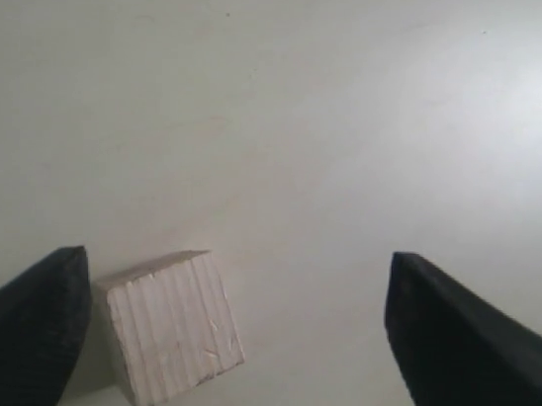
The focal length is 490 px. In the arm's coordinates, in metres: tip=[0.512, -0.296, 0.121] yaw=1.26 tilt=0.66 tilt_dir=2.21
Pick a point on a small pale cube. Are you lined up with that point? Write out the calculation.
Small pale cube: pixel (169, 325)
Spot straight below the gripper: (138, 261)
Gap right in the picture ≈ 0.009 m
Gap up in the picture ≈ -0.023 m
Picture right, in the arm's axes = (cos(yaw), sin(yaw)) = (cos(1.26), sin(1.26)) = (0.306, 0.952)
Picture up, in the arm's axes = (-sin(yaw), cos(yaw)) = (-0.952, 0.306)
Move = gap right * picture right + gap up * picture up = 0.009 * (0.306, 0.952) + (-0.023) * (-0.952, 0.306) = (0.025, 0.002) m
New position = tip + move = (0.512, -0.296) + (0.025, 0.002) = (0.537, -0.294) m
Distance to move = sqrt(0.025^2 + 0.002^2) = 0.025 m
Lined up (within 0.02 m)? 0.025 >= 0.02, so no
